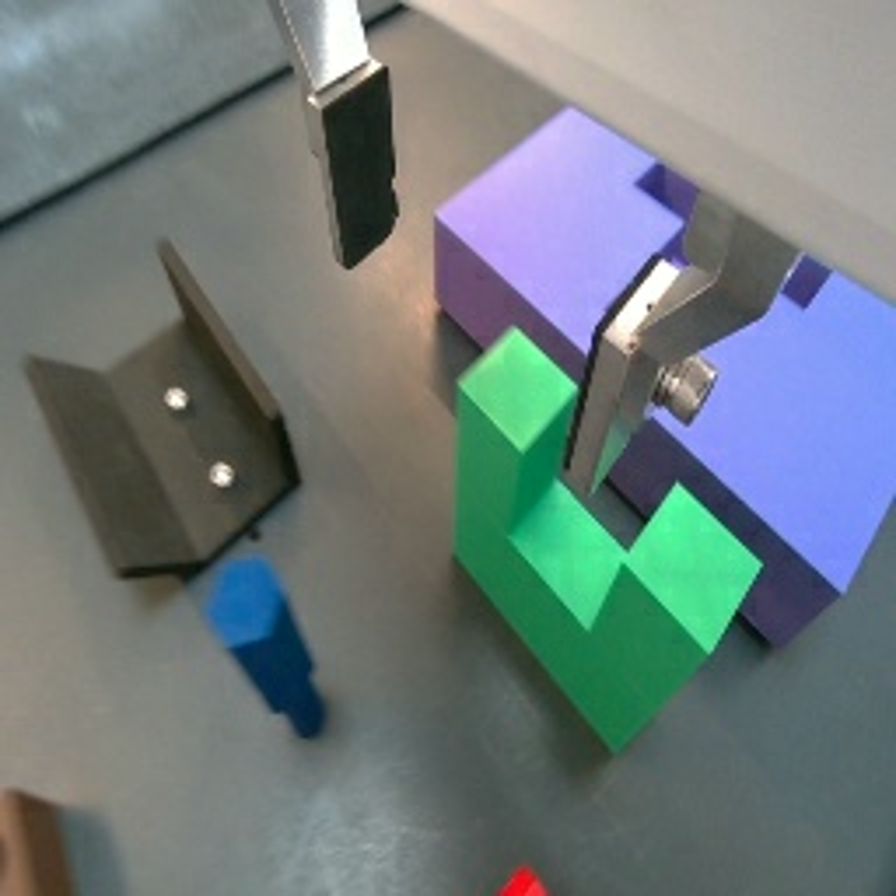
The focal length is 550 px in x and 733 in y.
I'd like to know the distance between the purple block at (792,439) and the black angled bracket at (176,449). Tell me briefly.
It's about 0.300 metres.

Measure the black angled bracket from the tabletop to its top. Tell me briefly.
Its top is 0.049 metres up.

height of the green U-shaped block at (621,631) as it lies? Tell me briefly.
I'd say 0.100 metres.

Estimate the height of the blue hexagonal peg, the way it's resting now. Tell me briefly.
It's 0.101 metres tall.

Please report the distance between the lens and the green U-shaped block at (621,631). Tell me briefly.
It's roughly 0.181 metres from the lens.

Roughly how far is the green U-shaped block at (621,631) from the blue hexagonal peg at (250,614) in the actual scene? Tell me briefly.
It comes to 0.118 metres.

